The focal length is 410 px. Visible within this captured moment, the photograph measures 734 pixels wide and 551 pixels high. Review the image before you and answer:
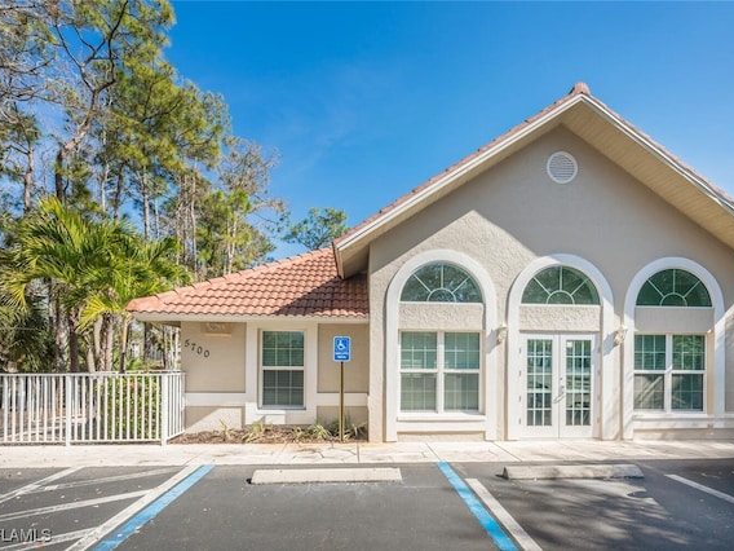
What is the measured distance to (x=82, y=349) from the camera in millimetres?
16638

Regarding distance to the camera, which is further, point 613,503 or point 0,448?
point 0,448

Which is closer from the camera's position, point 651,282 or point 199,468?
point 199,468

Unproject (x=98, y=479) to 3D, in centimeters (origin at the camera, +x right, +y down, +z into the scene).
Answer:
(-441, 336, 684)

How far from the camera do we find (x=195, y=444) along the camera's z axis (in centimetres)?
894

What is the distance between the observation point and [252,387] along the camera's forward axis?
9.75 meters

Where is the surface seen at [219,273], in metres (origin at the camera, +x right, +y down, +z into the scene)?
(-8.21, -0.10, 22.93)

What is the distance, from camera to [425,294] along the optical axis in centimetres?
921

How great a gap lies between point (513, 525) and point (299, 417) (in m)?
5.78

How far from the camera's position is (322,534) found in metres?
4.88

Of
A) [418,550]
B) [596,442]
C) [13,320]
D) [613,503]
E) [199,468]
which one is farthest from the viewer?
[13,320]

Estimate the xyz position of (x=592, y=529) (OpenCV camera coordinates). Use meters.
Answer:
(2.78, 3.13, 4.98)

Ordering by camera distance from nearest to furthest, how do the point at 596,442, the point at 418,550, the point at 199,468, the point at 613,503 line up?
the point at 418,550
the point at 613,503
the point at 199,468
the point at 596,442

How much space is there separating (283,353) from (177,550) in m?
5.59

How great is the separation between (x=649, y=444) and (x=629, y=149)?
21.3ft

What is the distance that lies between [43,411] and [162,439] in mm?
2587

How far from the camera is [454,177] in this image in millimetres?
8454

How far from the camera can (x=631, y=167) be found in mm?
9125

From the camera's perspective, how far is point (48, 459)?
7.87 meters

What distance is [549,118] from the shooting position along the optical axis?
8.48 metres

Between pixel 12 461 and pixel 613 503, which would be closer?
pixel 613 503

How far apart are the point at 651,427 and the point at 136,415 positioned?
37.5 ft

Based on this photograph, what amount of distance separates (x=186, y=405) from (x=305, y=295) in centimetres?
374
